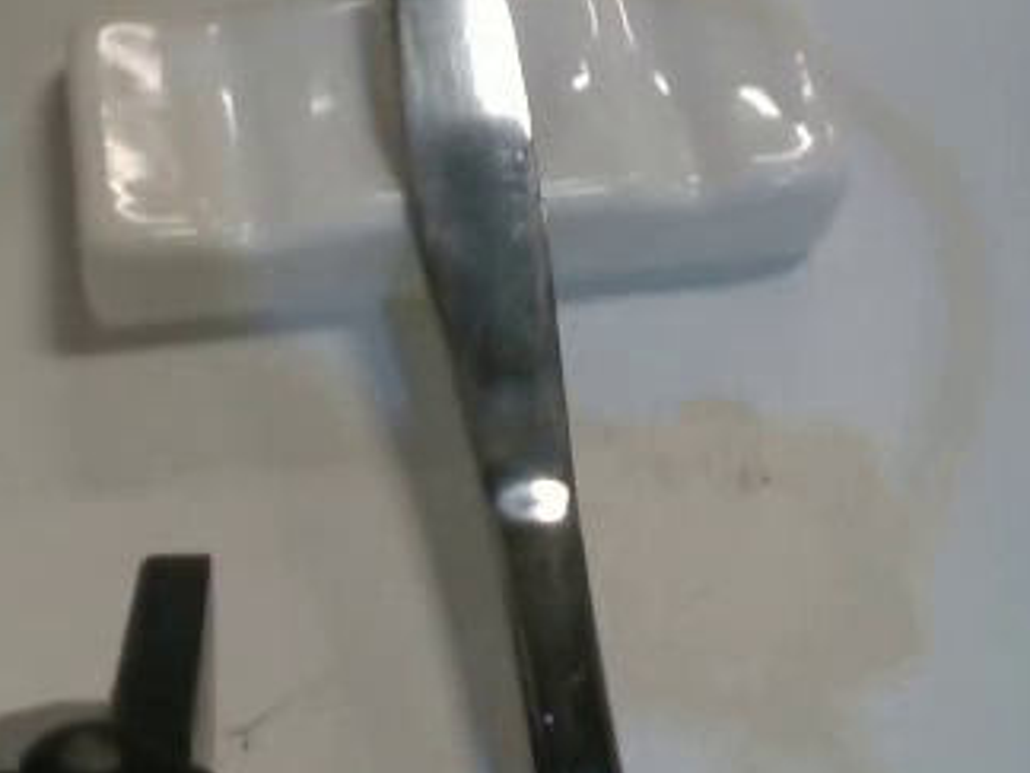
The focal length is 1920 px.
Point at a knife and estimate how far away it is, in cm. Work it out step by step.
Position in the image: (475, 189)
Edge pixels: (442, 324), (555, 307)
Apparent span = √((555 − 442)² + (324 − 307)²) = 114 px
True span ≈ 1.4 cm
Depth = focal length × true span ÷ apparent span = 1920 × 1.4 ÷ 114 = 23.6 cm
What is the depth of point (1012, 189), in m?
0.273
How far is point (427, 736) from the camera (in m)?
0.236
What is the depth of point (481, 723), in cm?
23.7
